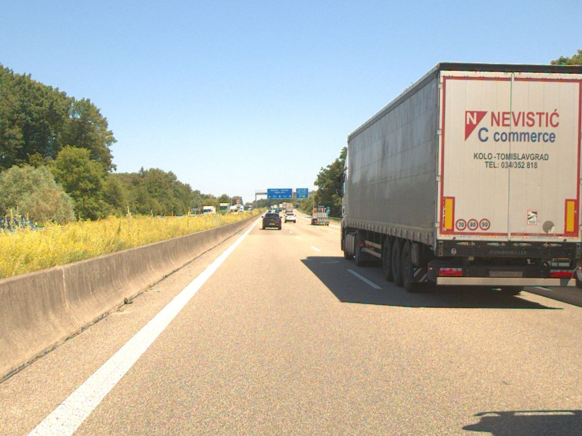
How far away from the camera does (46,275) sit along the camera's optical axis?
31.3 feet

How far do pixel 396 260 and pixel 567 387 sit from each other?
10523 mm

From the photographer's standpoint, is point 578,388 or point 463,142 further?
point 463,142

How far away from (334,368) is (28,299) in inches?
134

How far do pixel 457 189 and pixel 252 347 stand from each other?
4424 mm

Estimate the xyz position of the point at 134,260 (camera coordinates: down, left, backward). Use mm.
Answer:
(807, 3112, -15512)

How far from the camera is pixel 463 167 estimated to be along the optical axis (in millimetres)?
12141

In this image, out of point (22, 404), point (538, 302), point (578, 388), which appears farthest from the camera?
point (538, 302)

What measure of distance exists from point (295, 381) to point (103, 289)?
572cm

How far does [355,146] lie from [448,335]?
14597 millimetres

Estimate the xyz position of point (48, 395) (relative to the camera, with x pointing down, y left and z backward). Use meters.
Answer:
(1.50, 2.16, -6.97)

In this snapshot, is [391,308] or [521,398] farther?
[391,308]

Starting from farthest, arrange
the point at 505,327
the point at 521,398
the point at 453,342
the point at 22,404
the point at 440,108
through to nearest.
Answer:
the point at 440,108, the point at 505,327, the point at 453,342, the point at 521,398, the point at 22,404

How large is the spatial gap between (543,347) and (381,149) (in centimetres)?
1073

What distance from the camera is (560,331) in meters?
11.2

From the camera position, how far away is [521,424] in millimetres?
6073

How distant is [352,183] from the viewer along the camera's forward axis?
26.1m

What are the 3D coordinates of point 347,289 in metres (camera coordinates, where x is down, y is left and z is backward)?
(1.51, -1.26, -17.43)

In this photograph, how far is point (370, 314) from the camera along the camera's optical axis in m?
13.0

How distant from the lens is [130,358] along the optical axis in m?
8.71

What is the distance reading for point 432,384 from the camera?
7.50 m

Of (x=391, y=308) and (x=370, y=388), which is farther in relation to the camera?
(x=391, y=308)

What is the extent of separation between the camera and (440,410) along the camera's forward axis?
6488 millimetres
